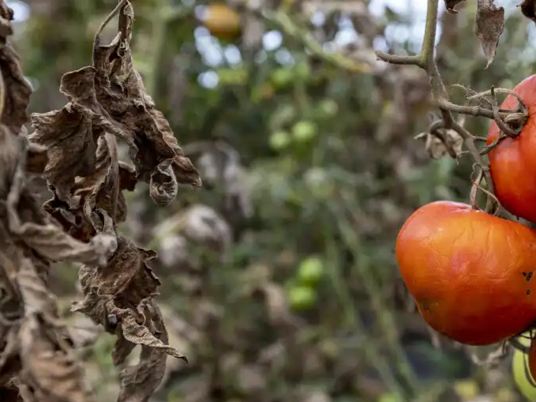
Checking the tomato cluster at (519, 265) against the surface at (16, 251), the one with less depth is the surface at (16, 251).
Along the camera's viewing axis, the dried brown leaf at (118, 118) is 39.0 cm out.
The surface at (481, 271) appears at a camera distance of 37.1 cm.
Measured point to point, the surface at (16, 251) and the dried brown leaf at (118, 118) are 9.6 cm apart.
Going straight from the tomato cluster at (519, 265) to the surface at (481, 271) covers 1.7 cm.
